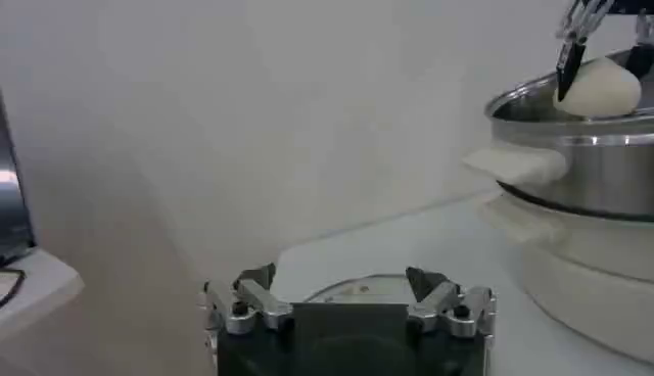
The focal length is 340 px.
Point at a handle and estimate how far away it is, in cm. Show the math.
Position in the image: (516, 165)
Edge pixels: (466, 158), (566, 172)
Apparent size = √((566 − 466)² + (172 − 158)²) = 101 px
Actual size ≈ 8.0 cm
Depth = focal length × actual size / apparent size = 340 × 8.0 / 101 = 26.9 cm
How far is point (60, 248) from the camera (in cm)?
75.9
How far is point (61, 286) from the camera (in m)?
0.313
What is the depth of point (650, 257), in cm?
23.5
